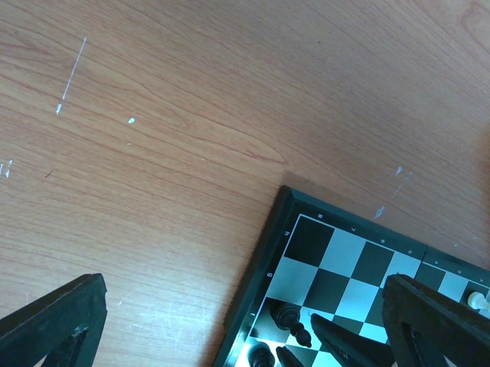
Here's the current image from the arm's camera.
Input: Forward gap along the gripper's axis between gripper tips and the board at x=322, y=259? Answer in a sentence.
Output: The axial distance from the jaws to the board at x=322, y=259 is 10.7cm.
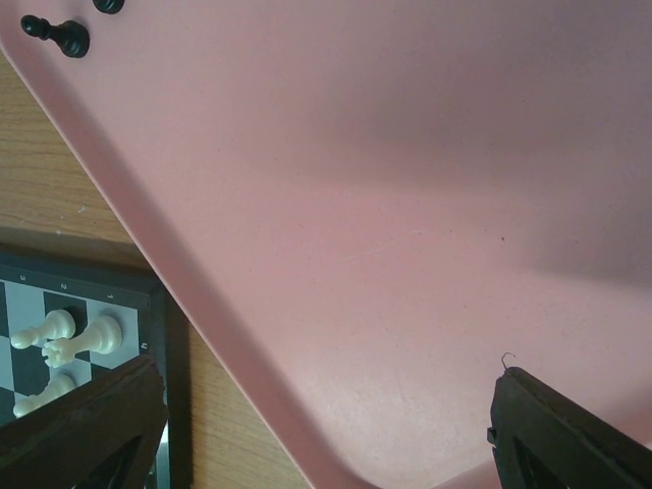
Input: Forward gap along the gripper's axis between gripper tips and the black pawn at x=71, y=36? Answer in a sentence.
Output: The axial distance from the jaws to the black pawn at x=71, y=36 is 12.6cm.
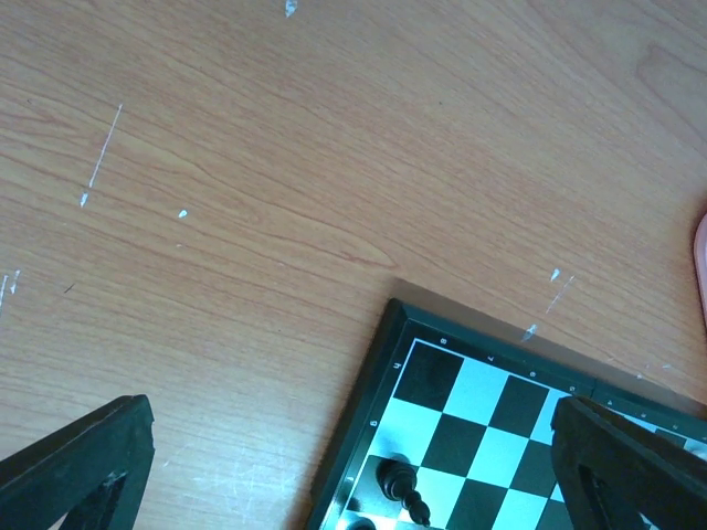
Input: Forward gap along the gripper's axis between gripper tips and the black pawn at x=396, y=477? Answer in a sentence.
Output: The axial distance from the jaws to the black pawn at x=396, y=477 is 8.2cm.
